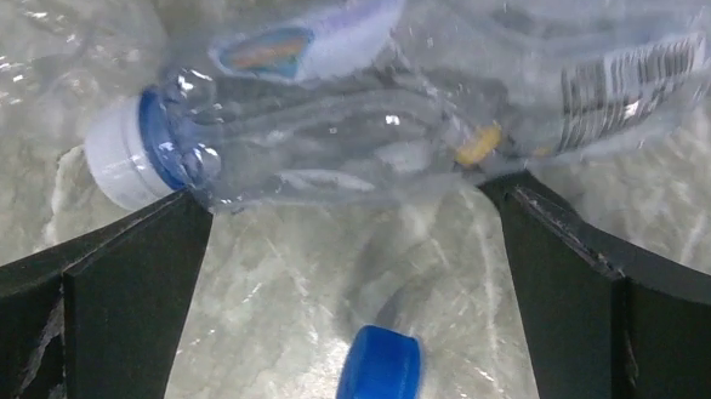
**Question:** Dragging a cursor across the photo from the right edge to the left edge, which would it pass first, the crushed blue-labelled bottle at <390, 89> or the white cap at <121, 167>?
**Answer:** The crushed blue-labelled bottle

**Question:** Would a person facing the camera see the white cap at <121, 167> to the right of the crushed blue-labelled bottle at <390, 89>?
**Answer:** Yes

